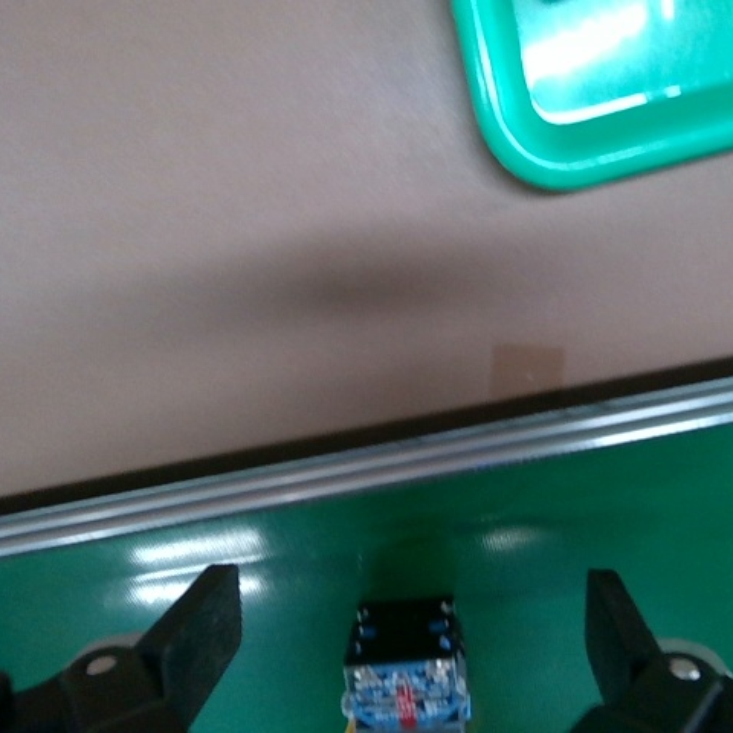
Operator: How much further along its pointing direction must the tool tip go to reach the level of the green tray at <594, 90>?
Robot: 2.4 inches
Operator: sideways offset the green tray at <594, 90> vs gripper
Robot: 2.4 inches right
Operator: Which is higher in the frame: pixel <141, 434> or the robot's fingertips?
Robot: pixel <141, 434>
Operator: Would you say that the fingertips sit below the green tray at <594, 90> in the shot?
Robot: yes
